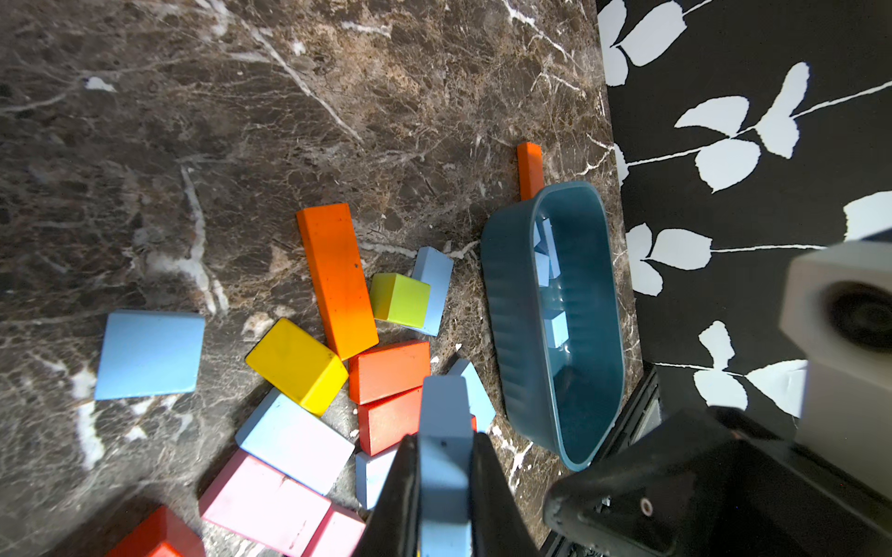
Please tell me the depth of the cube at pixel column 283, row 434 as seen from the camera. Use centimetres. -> 16.6 cm or so.
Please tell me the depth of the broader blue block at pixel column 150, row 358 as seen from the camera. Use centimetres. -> 12.3 cm or so.
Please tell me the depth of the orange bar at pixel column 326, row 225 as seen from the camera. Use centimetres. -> 18.7 cm or so.
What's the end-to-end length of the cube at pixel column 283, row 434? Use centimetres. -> Probably 6.1 cm.
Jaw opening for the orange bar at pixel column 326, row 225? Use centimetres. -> About 3.0 cm across.
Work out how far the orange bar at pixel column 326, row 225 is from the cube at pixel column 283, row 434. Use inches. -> Best guess: 4.3 in.
